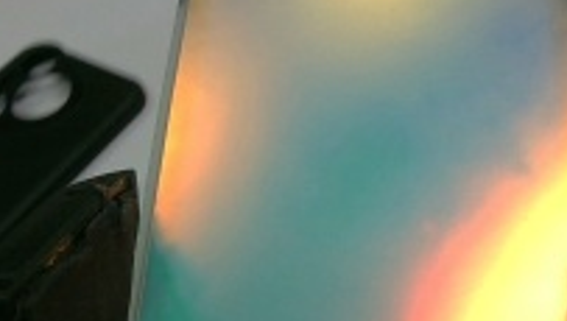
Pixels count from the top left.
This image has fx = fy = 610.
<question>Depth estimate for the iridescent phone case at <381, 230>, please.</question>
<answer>9.0 centimeters.</answer>
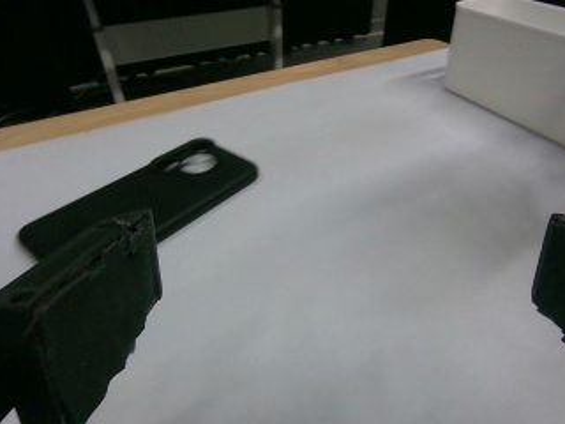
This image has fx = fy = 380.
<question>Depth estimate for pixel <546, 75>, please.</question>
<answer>34.0 centimeters.</answer>
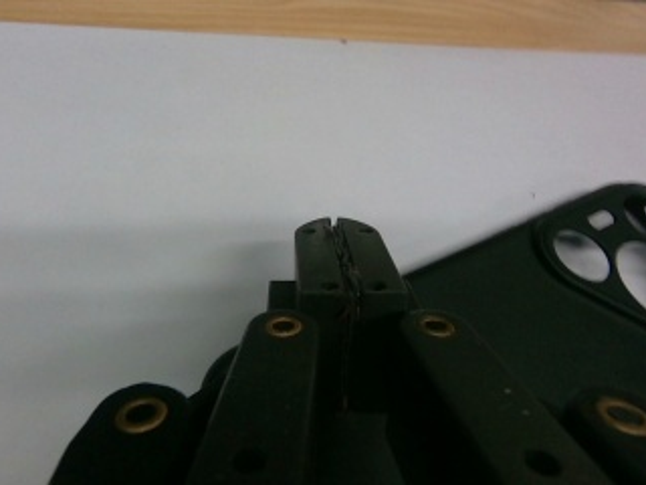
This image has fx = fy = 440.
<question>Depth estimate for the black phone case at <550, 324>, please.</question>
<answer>11.4 centimeters.</answer>
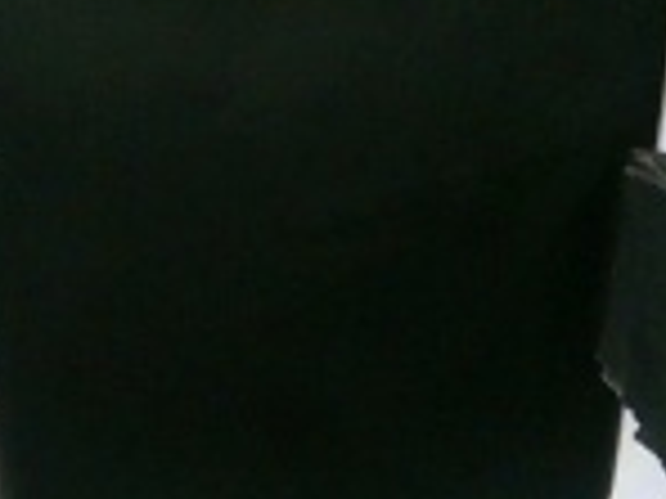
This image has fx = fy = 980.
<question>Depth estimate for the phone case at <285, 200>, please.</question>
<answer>10.0 centimeters.</answer>
